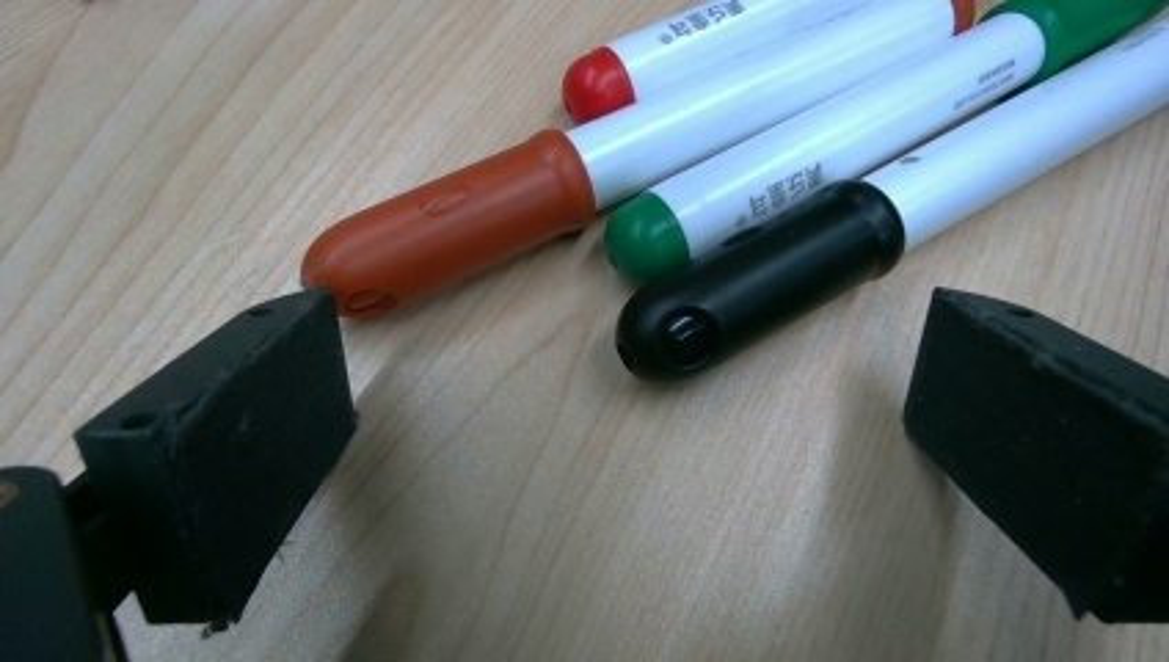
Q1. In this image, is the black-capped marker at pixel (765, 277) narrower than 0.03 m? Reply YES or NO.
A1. YES

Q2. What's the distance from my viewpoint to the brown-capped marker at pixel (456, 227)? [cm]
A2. 9.3 cm

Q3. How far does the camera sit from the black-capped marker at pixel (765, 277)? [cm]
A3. 8.8 cm

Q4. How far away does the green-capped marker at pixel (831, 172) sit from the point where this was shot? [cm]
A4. 10.0 cm

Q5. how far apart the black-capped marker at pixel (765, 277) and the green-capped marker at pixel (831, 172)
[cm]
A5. 2.7 cm

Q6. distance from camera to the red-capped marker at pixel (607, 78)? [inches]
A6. 4.2 in

